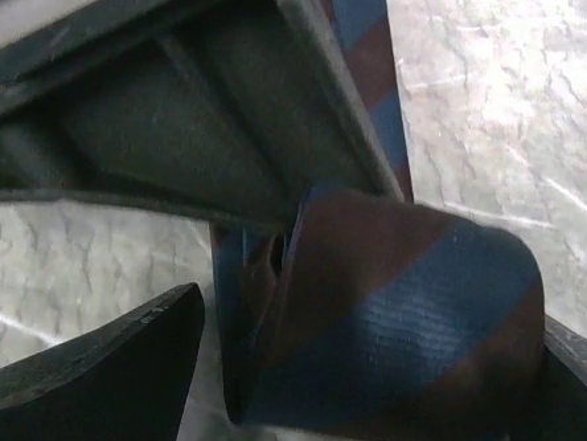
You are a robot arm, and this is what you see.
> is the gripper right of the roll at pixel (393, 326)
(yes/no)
no
